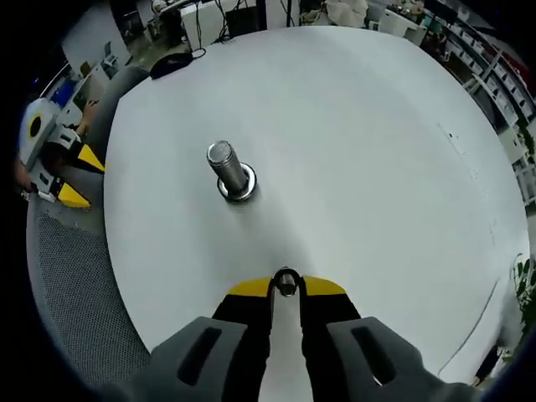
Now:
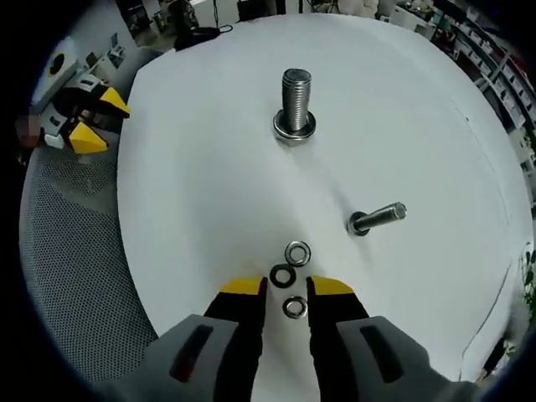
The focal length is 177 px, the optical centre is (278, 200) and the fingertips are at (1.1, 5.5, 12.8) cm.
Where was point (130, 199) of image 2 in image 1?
[117, 242]
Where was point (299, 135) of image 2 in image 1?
[240, 195]
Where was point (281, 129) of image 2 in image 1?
[224, 190]
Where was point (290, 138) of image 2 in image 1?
[232, 199]
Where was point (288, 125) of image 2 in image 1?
[229, 187]
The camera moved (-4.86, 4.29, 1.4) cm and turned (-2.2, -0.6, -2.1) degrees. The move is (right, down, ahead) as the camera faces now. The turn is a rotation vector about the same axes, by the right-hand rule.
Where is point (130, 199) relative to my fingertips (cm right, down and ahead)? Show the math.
In image 1: (117, 242)
Lens distortion: too large to triangulate
Depth ≈ 14.4 cm
Right of the camera ≈ -16.4 cm
Down from the camera ≈ -0.1 cm
From the fingertips = (right, down, depth) - fingertips = (-16.4, -0.1, 14.4) - (1.1, 5.5, 12.8) = (-17.5, -5.6, 1.6) cm
Between the fingers? no
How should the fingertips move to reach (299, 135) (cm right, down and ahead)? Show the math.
In image 1: (240, 195)
Lens distortion: small
Without the rotation = (240, 195) rotated by (2.2, 0.6, 2.1) degrees = (242, 187)
Disparity in x = 242 - 299 = -57 px
Pixels from centre = 242 - 278 = -36 px
Depth = (focal length * move right - pixels from centre * move ahead) / disparity = (177 * (-4.86) - (-36) * 1.4) / (-57) = (-860.22 - (-50.4)) / (-57) = -809.82 / (-57) = 14.2 cm
Right of the camera ≈ 1.7 cm
Down from the camera ≈ -5.6 cm
From the fingertips = (right, down, depth) - fingertips = (1.7, -5.6, 14.2) - (1.1, 5.5, 12.8) = (0.6, -11.1, 1.4) cm
Between the fingers? no
